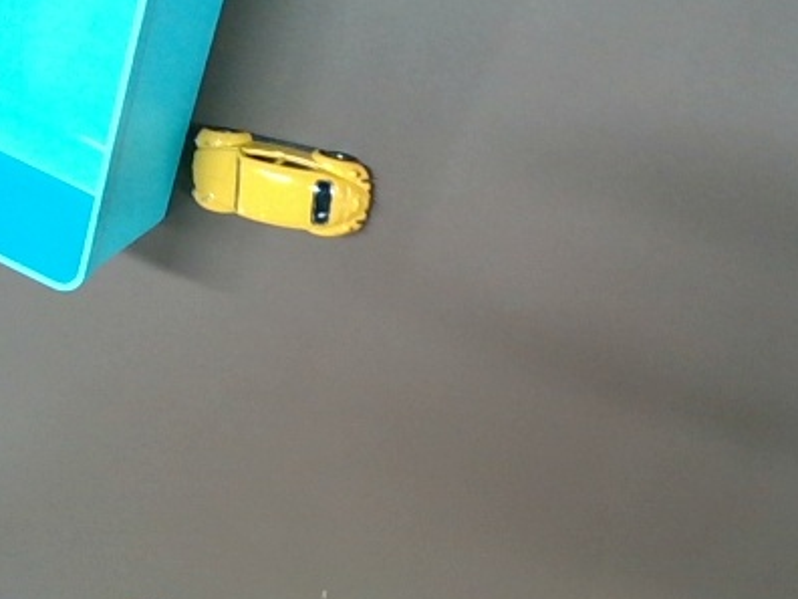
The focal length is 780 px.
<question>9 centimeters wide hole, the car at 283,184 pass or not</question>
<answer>yes</answer>
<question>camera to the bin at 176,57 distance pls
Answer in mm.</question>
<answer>around 402 millimeters</answer>
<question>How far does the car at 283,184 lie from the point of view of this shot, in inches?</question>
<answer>around 17.1 inches</answer>
